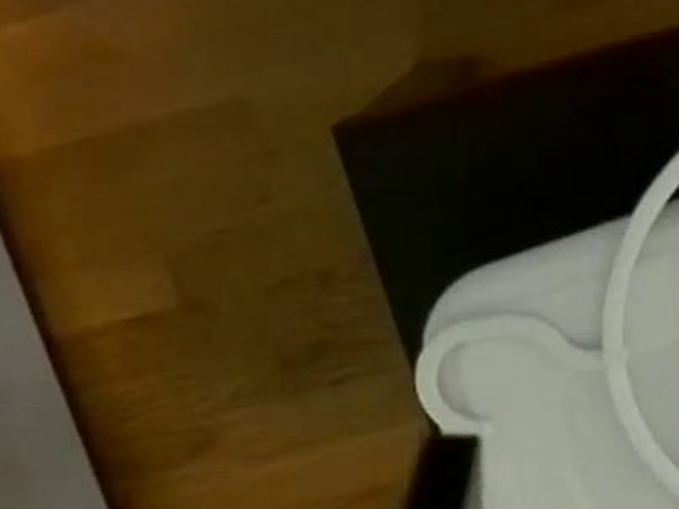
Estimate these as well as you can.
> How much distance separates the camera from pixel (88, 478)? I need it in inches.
49.1 inches
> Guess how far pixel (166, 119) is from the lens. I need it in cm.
119.7 centimetres
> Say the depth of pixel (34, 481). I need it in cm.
115.0 centimetres
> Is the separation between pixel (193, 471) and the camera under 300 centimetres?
yes
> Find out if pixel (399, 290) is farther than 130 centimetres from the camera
no
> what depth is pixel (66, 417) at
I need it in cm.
124.2 centimetres
